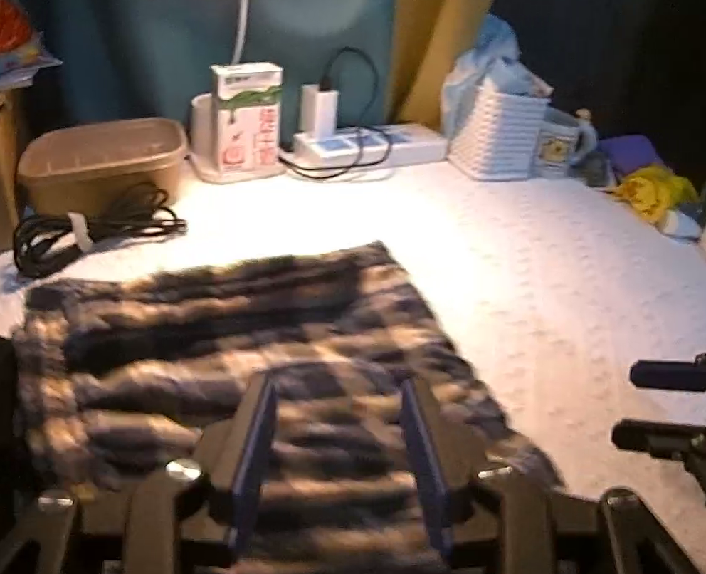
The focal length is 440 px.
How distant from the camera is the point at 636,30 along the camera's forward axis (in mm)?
880

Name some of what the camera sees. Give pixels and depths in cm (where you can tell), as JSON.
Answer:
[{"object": "plaid pants", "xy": [223, 362], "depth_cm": 19.9}, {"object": "white table cover", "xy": [586, 277], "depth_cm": 38.0}, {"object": "coiled black cable", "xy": [97, 231]}]

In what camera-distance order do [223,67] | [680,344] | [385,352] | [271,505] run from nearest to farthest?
1. [271,505]
2. [385,352]
3. [680,344]
4. [223,67]

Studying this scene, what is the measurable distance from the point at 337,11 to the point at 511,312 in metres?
0.34

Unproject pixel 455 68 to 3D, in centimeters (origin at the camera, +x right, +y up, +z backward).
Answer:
(13.0, 27.1, -48.4)

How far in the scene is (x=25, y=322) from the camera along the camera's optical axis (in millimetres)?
162

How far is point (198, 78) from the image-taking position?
411 millimetres

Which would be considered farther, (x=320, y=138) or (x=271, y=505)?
(x=320, y=138)

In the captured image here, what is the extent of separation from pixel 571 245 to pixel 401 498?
356 millimetres

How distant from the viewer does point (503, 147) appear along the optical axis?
48.6cm

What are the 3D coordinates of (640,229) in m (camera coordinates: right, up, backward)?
(0.372, 0.072, -0.471)

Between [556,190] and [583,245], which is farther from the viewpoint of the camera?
[556,190]

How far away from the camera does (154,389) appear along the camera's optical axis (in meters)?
0.17

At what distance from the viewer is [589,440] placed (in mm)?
241

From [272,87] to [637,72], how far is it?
1133 mm

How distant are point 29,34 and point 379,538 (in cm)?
47.6

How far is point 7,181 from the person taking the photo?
267 mm

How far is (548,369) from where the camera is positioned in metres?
0.29
